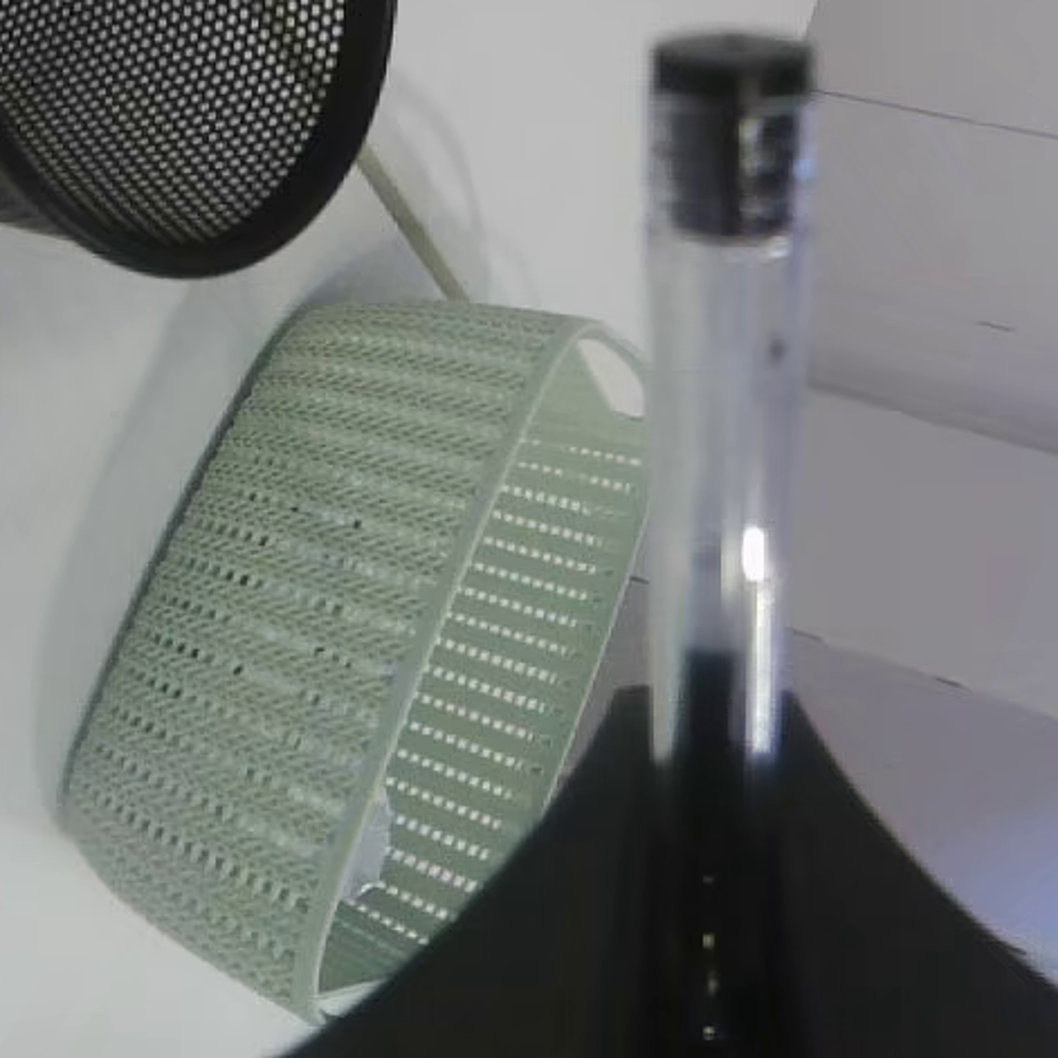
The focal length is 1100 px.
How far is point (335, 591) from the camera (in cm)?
28.5
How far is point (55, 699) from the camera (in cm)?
28.8
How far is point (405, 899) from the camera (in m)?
0.391
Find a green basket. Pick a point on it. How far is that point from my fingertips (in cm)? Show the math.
Where the fingertips would meet: at (708, 772), depth ~ 12.0 cm
Green basket: at (329, 733), depth ~ 27.2 cm
Ahead = object depth - fingertip depth = 27.2 - 12.0 = 15.2 cm
Right of the fingertips ~ -9.0 cm
Down from the fingertips ~ 3.0 cm
Straight-line distance = sqrt(ahead**2 + right**2 + down**2) = sqrt(15.2**2 + (-9.0)**2 + 3.0**2) = 17.9 cm
